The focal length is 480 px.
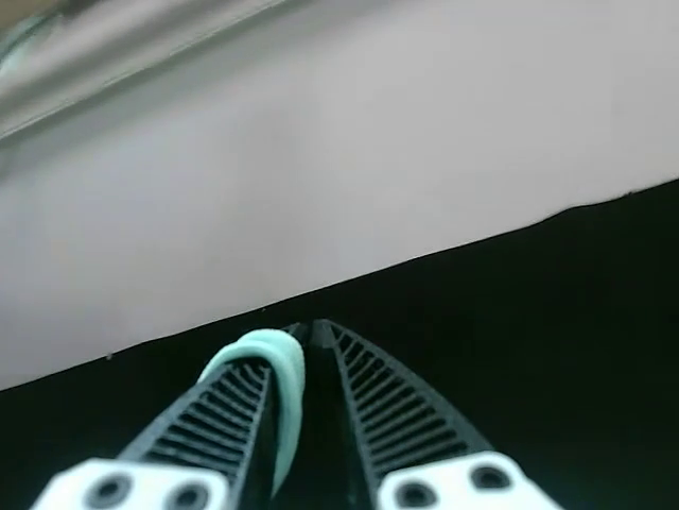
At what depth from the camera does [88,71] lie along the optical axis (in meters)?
0.260

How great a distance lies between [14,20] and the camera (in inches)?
9.34

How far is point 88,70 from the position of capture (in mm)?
260
